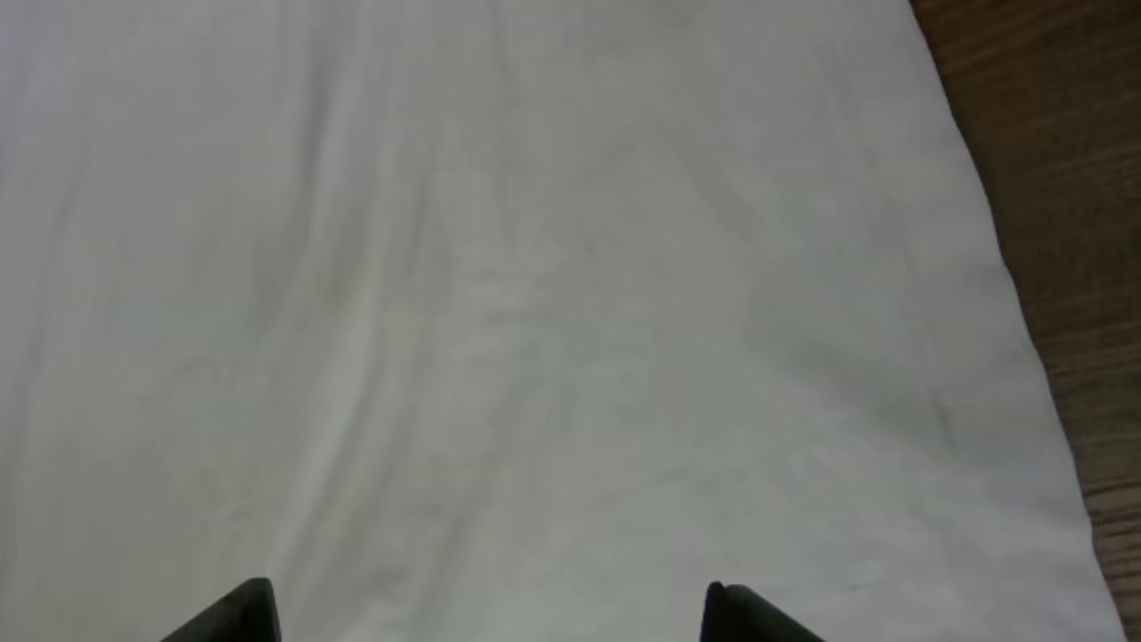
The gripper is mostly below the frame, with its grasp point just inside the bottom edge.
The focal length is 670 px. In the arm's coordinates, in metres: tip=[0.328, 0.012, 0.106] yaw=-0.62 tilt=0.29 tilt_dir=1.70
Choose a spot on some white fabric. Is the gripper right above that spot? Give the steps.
White fabric: at (459, 309)
Going straight down, the gripper lands at: (583, 402)
Offset right in the picture ≈ -0.041 m
Offset up in the picture ≈ 0.028 m
Picture right, in the arm's axes = (cos(yaw), sin(yaw)) = (cos(-0.62), sin(-0.62)) = (0.814, -0.581)
Picture up, in the arm's axes = (-sin(yaw), cos(yaw)) = (0.581, 0.814)
Move = offset right × picture right + offset up × picture up = -0.041 × (0.814, -0.581) + 0.028 × (0.581, 0.814) = (-0.017, 0.047) m
New position = tip + move = (0.328, 0.012) + (-0.017, 0.047) = (0.311, 0.059) m
Distance to move = √((-0.017)² + 0.047²) = 0.050 m
Lined up (within 0.02 m)? 0.050 ≥ 0.02, so no
